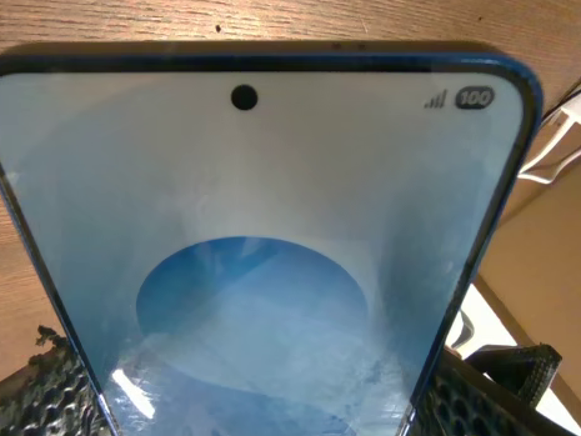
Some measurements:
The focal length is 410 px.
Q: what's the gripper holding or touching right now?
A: looks like a phone
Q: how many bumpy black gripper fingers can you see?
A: there are two, one at each side of the bottom edge.
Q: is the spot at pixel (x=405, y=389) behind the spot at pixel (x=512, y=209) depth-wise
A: no
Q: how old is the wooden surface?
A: i can't tell its age from a photo.
